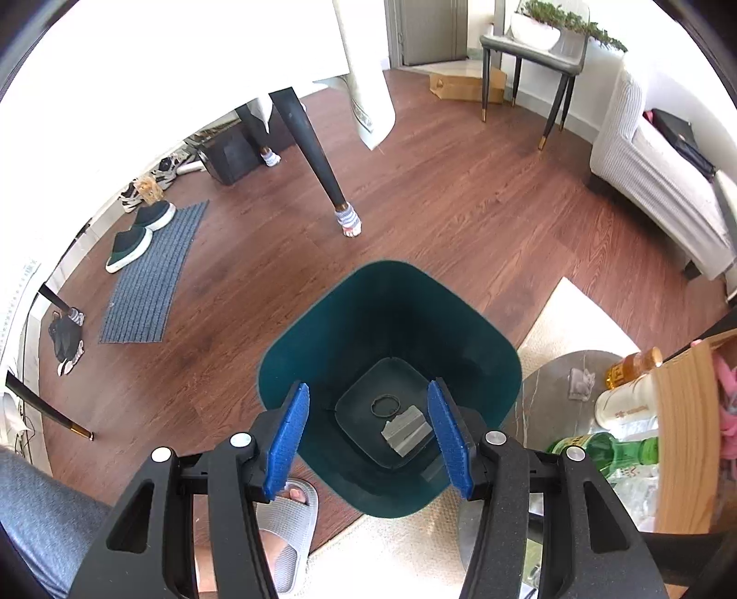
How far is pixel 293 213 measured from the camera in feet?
2.59

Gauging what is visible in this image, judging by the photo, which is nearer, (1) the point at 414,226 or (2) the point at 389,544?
(2) the point at 389,544

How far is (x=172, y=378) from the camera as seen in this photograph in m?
0.58

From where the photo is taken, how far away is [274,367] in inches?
11.57

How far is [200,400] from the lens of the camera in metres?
0.55

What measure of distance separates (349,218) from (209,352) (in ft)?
1.56

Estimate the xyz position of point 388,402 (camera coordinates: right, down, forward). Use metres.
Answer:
(0.039, 0.170, 0.505)

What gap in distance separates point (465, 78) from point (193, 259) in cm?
159.1

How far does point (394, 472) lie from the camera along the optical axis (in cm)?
43.2

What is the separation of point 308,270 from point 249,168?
0.59 m

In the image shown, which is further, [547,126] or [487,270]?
[547,126]

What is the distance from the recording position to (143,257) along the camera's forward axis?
31.66 inches

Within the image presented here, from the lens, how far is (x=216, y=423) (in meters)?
0.53

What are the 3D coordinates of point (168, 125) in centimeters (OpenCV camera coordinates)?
(-24.1, -22.5, 22.2)

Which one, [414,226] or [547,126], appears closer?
[414,226]

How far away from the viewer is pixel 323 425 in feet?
1.42

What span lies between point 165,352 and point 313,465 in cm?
62.8
